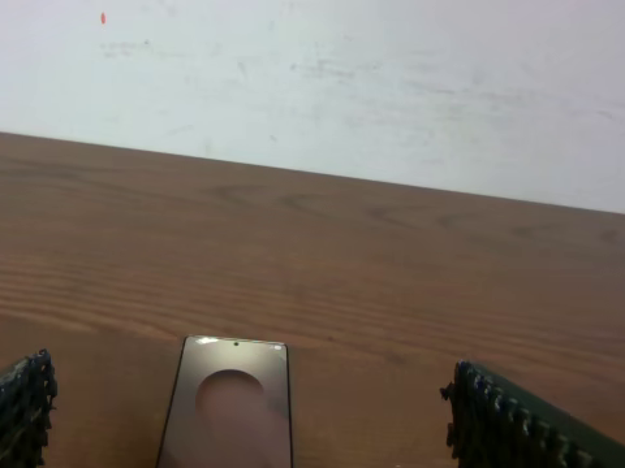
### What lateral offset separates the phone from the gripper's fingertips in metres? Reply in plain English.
To line the gripper up with the phone, it needs to move 0.020 m to the left.

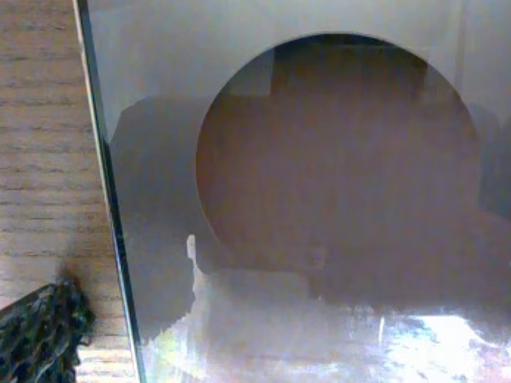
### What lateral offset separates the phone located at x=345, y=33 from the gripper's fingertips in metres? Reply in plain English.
To line the gripper up with the phone, it needs to move 0.005 m to the right.

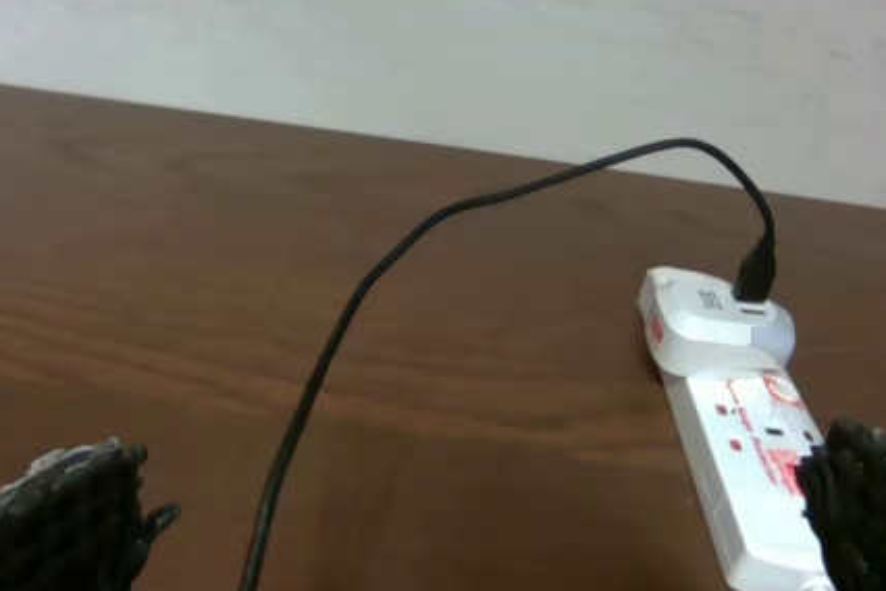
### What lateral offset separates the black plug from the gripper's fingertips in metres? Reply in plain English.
To line the gripper up with the black plug, it needs to move 0.150 m to the right.

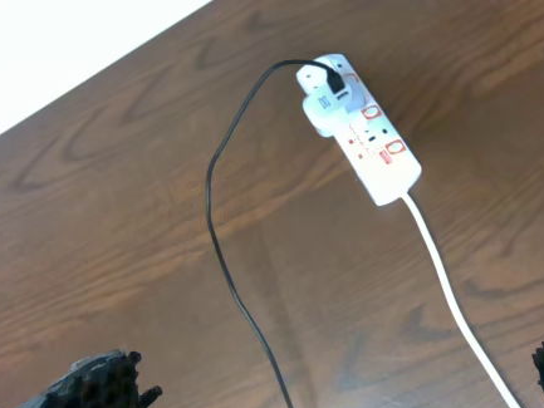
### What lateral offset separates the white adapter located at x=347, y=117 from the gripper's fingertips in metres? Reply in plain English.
To line the gripper up with the white adapter located at x=347, y=117, it needs to move 0.023 m to the right.

